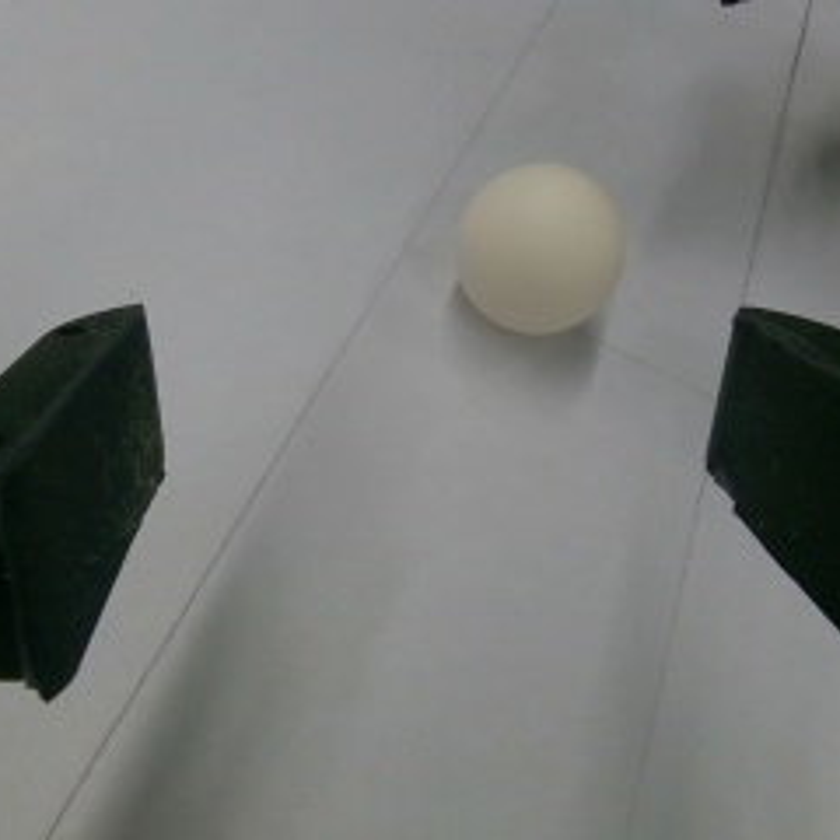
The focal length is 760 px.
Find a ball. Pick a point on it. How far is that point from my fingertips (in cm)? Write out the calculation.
Where the fingertips would meet: at (421, 387), depth ≈ 10.8 cm
Ball: at (540, 246), depth ≈ 16.5 cm
Ahead = object depth - fingertip depth = 16.5 - 10.8 = 5.7 cm
Right of the fingertips ≈ 2.9 cm
Down from the fingertips ≈ -3.3 cm
Distance = √(ahead² + right² + down²) = √(5.7² + 2.9² + (-3.3)²) = 7.2 cm
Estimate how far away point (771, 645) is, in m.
0.164
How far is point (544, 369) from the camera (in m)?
0.191
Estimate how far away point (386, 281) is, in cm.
19.5
